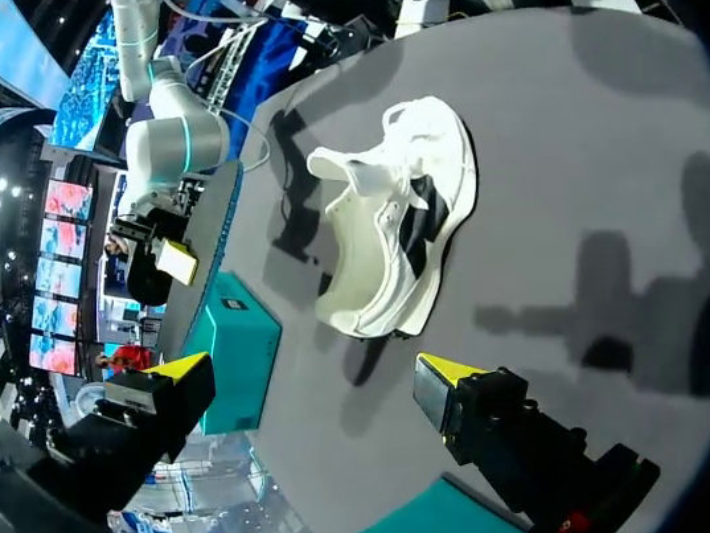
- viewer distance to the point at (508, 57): 24.6 centimetres
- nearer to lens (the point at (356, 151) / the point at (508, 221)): The point at (508, 221)
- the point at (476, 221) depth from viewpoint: 28.6 centimetres
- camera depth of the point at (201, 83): 210.8 centimetres
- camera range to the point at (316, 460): 41.3 centimetres
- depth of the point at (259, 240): 68.1 centimetres
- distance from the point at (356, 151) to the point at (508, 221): 28.7 centimetres
